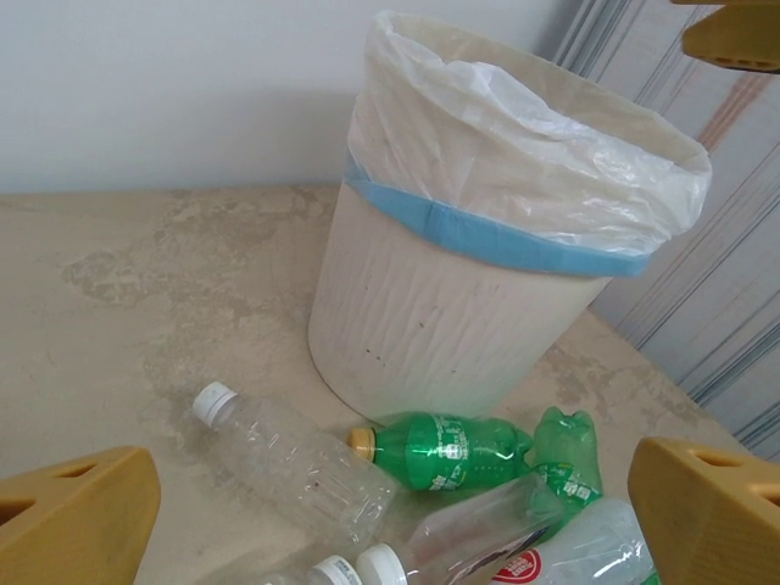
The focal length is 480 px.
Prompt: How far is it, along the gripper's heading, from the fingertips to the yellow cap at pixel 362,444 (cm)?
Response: 21.0

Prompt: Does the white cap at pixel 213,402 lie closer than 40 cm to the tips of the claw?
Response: yes

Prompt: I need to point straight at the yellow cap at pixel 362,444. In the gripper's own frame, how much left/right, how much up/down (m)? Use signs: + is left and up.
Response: +0.020, -0.198

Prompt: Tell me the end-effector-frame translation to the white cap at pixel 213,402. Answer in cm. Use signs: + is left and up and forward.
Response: +13.2, -16.2, +21.4

